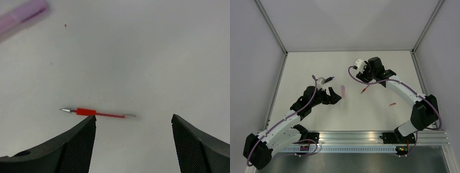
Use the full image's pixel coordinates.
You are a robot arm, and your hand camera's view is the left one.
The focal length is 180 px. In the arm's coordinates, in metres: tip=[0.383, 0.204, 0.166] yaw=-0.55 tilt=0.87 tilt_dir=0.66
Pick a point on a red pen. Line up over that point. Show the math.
Red pen: pixel (85, 112)
Where the gripper would land: (97, 103)
Gap right in the picture ≈ -0.019 m
Gap up in the picture ≈ -0.013 m
Picture right, in the arm's axes = (cos(yaw), sin(yaw)) = (cos(-0.55), sin(-0.55)) = (0.853, -0.523)
Picture up, in the arm's axes = (-sin(yaw), cos(yaw)) = (0.523, 0.853)
Move = gap right · picture right + gap up · picture up = -0.019 · (0.853, -0.523) + (-0.013) · (0.523, 0.853) = (-0.023, -0.001) m
New position = tip + move = (0.383, 0.204) + (-0.023, -0.001) = (0.360, 0.203) m
Length of the move = √((-0.023)² + (-0.001)²) = 0.023 m
Lined up before the move (within 0.02 m)? 0.023 ≥ 0.02, so no
